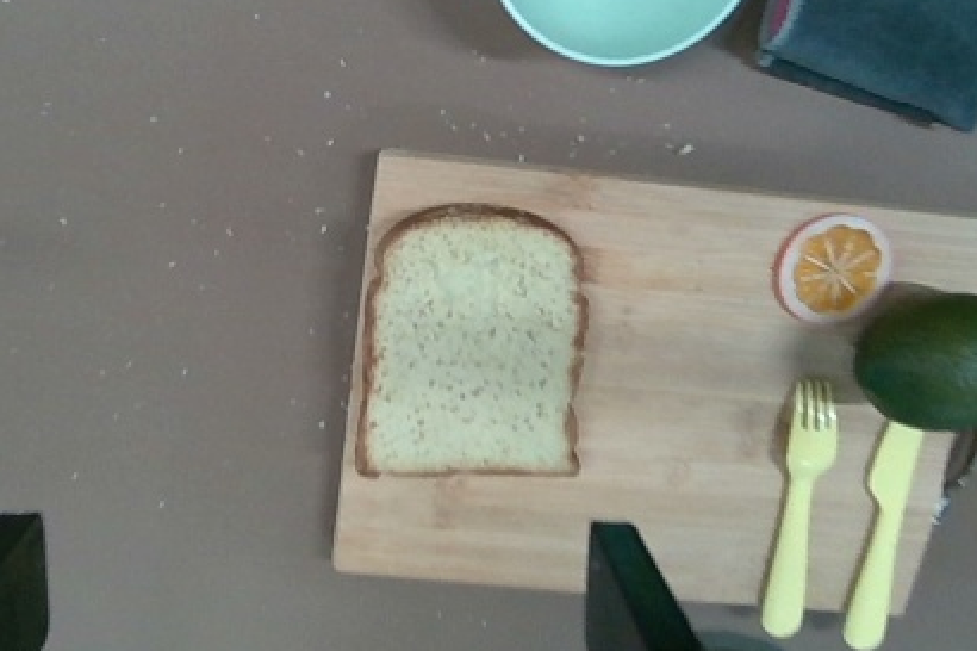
**Question:** Relative to the avocado, which way, right or left in the camera view, is the gripper's sideways misalignment?
**Answer:** left

**Question:** From the camera's view, to which side is the gripper displaced from the avocado, right or left?
**Answer:** left

